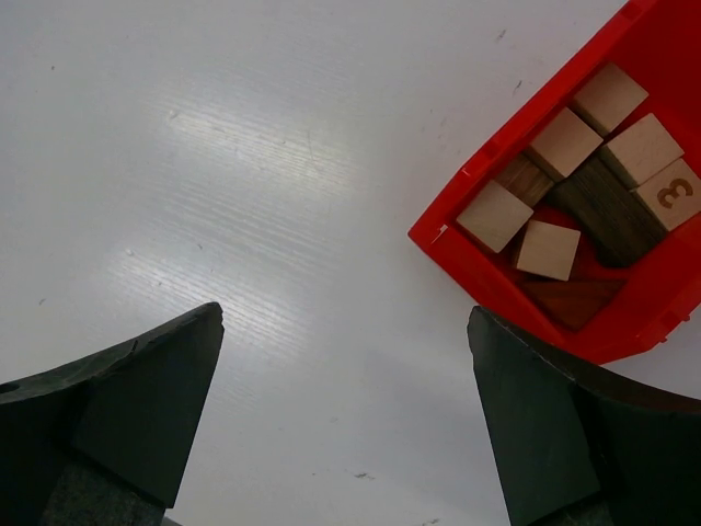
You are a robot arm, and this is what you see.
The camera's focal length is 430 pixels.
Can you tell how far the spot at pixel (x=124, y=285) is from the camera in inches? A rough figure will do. 13 inches
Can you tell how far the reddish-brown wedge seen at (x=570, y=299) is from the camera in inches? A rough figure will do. 10 inches
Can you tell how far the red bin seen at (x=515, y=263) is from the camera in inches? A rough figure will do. 10 inches
